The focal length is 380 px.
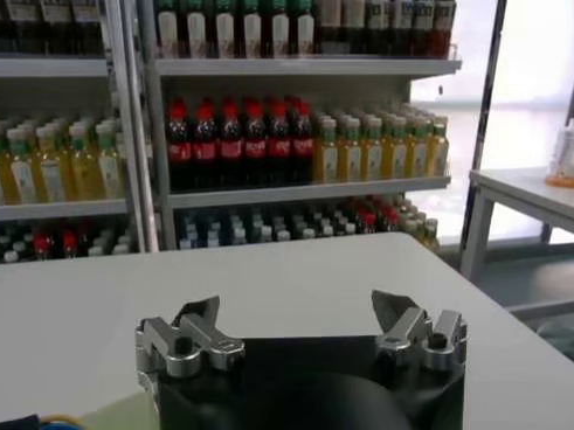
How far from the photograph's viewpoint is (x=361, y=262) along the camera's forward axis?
56.2 cm

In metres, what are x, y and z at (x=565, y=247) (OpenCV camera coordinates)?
(1.702, 0.197, 2.315)

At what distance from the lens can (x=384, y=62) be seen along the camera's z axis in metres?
1.10

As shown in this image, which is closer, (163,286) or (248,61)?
(163,286)

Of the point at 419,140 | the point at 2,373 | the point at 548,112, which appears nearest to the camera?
the point at 2,373

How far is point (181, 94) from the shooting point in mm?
1323

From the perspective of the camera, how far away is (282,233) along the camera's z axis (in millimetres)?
1199

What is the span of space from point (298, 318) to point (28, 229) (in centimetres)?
116.4

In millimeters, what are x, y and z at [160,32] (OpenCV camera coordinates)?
(-331, -479, 1000)

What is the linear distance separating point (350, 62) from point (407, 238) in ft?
2.11

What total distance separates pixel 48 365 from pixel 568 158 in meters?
1.11

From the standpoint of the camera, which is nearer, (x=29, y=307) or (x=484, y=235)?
(x=29, y=307)

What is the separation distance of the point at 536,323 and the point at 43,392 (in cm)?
157.6

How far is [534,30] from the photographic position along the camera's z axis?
1.84 meters

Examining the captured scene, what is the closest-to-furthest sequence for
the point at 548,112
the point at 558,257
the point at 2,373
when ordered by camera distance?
the point at 2,373 → the point at 548,112 → the point at 558,257

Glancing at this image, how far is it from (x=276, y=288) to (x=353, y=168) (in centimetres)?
76.1

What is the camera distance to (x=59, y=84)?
125.8 cm

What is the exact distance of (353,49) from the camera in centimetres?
112.4

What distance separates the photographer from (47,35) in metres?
0.97

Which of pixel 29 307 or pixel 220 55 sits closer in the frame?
pixel 29 307

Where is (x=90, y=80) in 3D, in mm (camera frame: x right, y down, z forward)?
(-658, -451, 1276)

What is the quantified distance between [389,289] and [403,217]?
872 millimetres

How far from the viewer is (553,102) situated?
200.1cm
